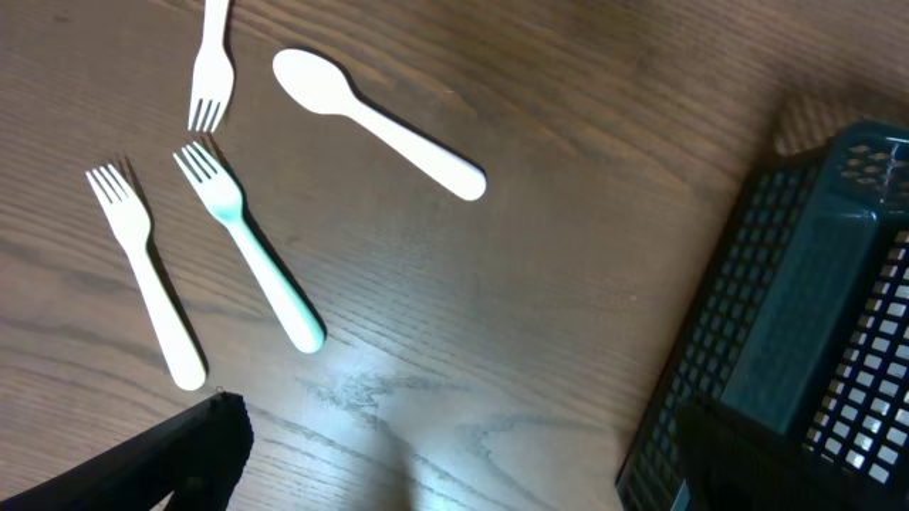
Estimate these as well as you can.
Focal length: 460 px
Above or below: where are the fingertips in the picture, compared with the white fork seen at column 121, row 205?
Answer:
below
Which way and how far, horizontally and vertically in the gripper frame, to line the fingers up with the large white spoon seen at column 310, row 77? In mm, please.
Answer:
left by 98mm / up by 45mm
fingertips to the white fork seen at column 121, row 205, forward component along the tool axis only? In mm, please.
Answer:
about 225mm
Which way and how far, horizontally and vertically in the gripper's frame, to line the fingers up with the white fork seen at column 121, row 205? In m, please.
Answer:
left by 0.230m / down by 0.034m
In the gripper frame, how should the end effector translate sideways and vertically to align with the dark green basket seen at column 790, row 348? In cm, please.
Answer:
right by 23.9cm / down by 13.1cm
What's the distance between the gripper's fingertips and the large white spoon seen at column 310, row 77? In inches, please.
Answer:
about 11.0in
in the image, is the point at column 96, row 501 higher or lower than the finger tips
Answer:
lower
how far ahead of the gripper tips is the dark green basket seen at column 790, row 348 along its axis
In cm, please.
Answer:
about 19.5cm
